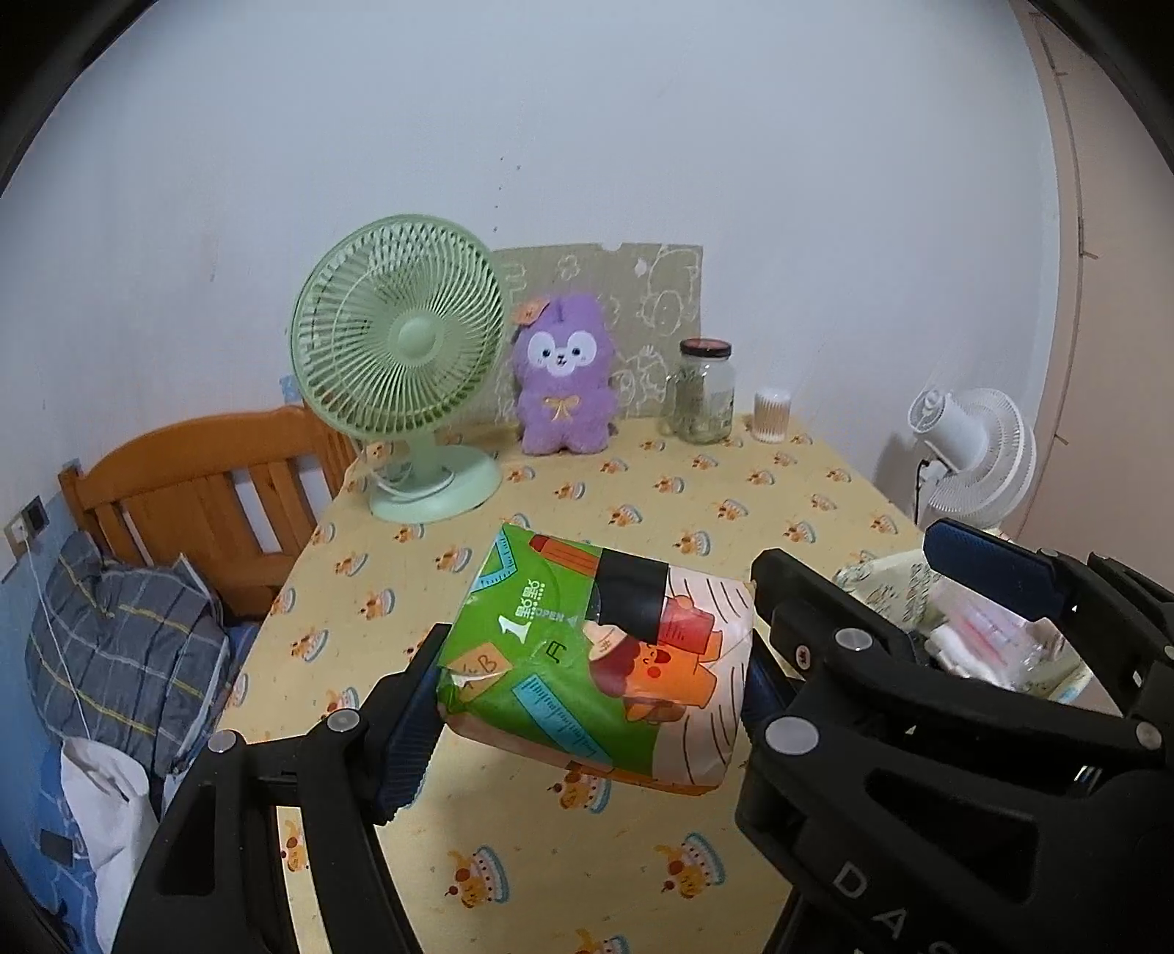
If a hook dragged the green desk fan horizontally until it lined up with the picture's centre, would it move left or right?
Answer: right
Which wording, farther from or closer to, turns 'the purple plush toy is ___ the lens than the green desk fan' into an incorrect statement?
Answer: closer to
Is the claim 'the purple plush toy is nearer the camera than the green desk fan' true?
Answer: no
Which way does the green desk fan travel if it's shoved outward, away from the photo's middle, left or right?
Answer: left
